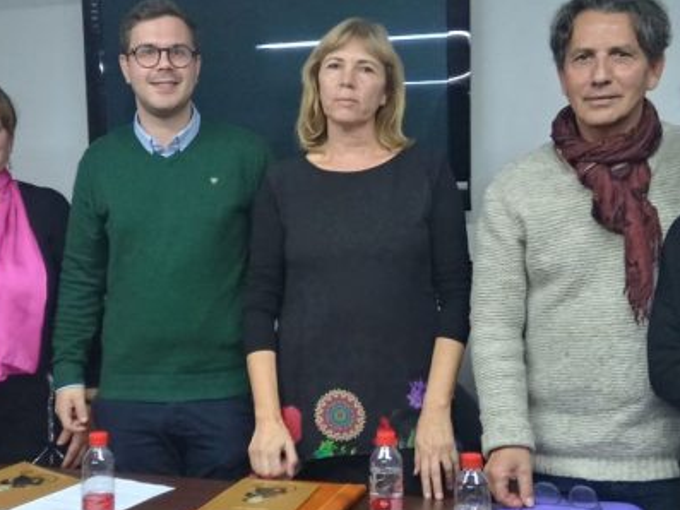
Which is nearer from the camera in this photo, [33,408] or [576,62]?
[576,62]

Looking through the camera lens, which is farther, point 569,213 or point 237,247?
point 237,247

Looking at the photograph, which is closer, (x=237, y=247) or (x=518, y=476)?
(x=518, y=476)

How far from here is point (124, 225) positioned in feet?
6.95

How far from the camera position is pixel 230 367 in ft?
6.94

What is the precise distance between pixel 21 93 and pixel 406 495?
2622 mm

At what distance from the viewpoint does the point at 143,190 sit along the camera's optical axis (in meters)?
2.13

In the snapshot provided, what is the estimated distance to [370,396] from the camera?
1902mm

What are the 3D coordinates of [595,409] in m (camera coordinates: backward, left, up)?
(-1.77, -0.47, -0.29)

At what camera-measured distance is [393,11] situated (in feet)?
10.1

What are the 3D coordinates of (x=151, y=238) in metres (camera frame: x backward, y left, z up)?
(-2.11, 0.42, 0.04)

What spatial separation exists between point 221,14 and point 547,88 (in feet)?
3.77

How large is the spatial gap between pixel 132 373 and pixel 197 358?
0.15m

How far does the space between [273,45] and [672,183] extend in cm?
173

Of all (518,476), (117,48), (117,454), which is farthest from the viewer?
(117,48)

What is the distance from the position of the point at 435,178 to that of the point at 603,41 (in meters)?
0.42

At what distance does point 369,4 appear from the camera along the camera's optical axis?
3110 millimetres

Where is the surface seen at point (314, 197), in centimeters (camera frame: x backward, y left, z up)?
(-197, 5, 12)

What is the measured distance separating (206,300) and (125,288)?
19cm

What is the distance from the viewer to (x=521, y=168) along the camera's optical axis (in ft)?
6.21

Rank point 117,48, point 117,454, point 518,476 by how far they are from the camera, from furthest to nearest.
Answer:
point 117,48 → point 117,454 → point 518,476

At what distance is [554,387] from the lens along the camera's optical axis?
1794 mm

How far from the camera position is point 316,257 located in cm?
193
